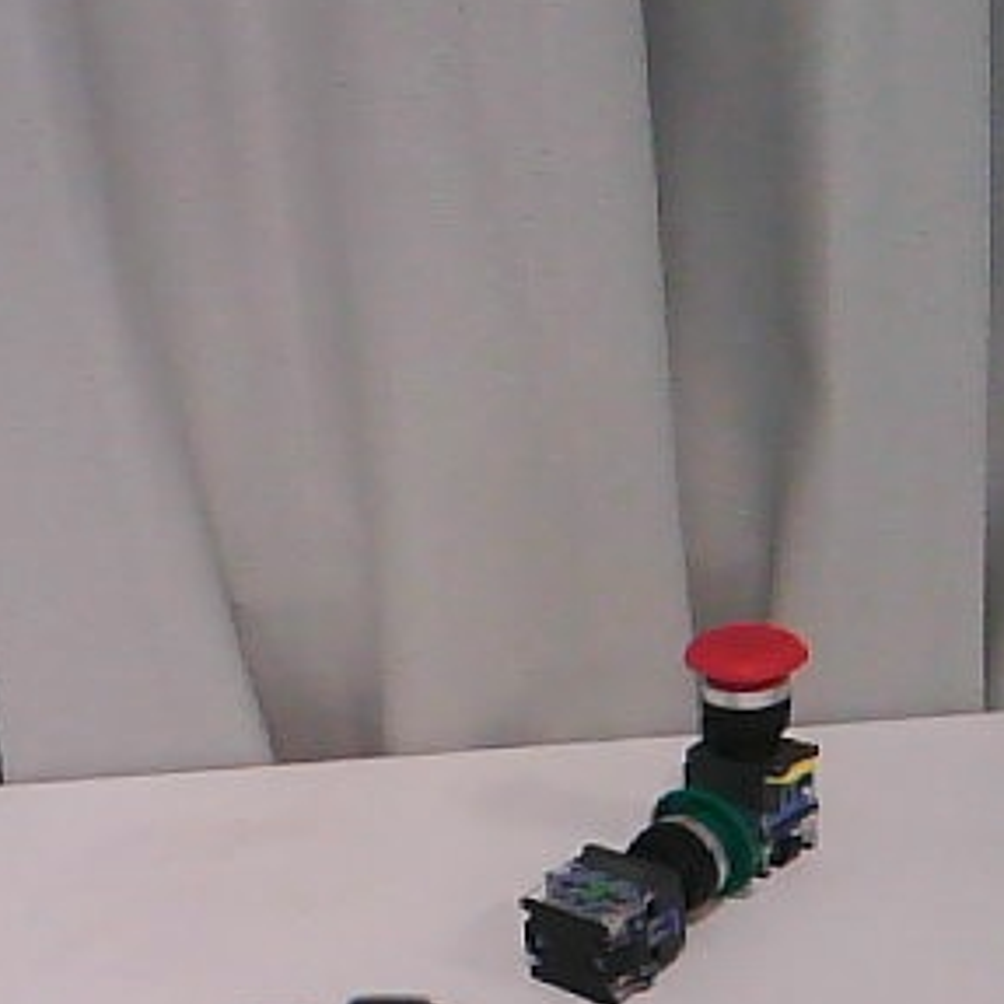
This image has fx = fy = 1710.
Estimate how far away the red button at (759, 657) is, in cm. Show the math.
Physical size ≈ 3.8 cm
Edge pixels: (687, 657), (806, 657)
Apparent size = 806 − 687 = 119 px
Distance from the camera = focal length × physical size ÷ apparent size = 1710 × 3.8 ÷ 119 = 54.6 cm
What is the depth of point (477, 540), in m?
0.651
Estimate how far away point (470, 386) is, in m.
0.620
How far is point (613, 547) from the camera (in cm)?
64.9
